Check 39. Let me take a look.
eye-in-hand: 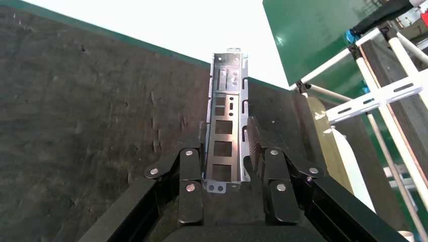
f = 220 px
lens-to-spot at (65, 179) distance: 13.0 cm.
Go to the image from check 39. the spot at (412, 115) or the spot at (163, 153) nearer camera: The spot at (163, 153).
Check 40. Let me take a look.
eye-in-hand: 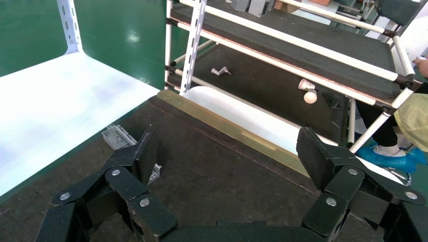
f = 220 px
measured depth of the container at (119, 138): 39.5 cm.
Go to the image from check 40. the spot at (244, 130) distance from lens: 47.5 cm.
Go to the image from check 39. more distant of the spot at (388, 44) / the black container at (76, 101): The spot at (388, 44).
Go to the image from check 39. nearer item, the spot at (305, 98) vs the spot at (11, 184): The spot at (11, 184).
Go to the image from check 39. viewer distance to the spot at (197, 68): 23.4 cm.
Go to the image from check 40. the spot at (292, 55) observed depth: 90.8 cm.
